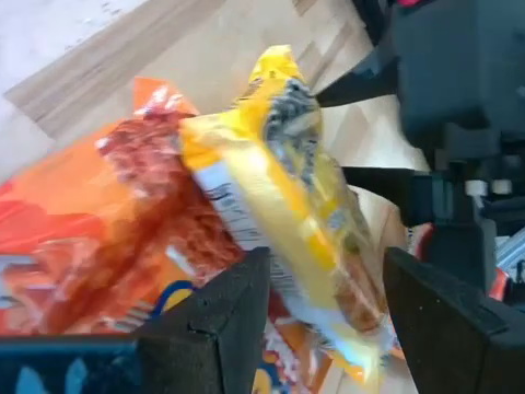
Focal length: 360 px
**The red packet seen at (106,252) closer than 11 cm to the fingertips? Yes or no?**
yes

